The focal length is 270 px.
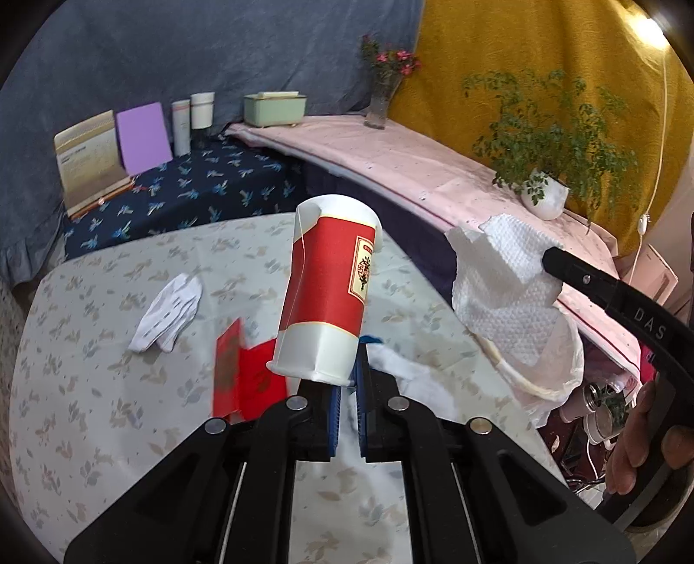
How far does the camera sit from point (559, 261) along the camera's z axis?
0.13 metres

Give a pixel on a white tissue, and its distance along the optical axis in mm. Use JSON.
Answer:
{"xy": [404, 373], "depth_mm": 247}

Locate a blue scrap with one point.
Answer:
(373,339)

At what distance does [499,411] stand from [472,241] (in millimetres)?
209

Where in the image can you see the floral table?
(109, 391)

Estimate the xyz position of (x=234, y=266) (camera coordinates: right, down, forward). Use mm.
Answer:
(-155, -21, 343)

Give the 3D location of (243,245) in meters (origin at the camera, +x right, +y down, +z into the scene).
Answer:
(-0.155, -0.054, 0.375)

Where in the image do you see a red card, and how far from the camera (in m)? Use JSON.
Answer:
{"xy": [247, 373], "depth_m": 0.241}

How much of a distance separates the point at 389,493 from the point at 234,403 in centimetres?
15.6

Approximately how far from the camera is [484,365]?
0.947 feet

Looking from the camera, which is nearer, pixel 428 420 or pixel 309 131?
pixel 428 420

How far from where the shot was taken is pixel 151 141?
1.884ft

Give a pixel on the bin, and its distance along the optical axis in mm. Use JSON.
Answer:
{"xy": [564, 365], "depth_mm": 340}

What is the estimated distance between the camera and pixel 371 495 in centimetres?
17.7

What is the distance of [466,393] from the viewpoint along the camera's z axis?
0.858 ft

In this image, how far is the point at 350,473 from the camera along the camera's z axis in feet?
0.62

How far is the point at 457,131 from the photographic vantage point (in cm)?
95.2

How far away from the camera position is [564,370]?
326mm

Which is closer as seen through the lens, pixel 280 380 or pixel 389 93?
pixel 280 380

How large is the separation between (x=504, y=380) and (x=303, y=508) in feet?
0.88

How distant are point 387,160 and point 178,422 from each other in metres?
0.73

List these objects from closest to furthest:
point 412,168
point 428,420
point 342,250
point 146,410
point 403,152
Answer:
point 428,420 → point 342,250 → point 146,410 → point 412,168 → point 403,152

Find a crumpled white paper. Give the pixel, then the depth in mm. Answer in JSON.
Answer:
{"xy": [506, 289], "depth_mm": 164}
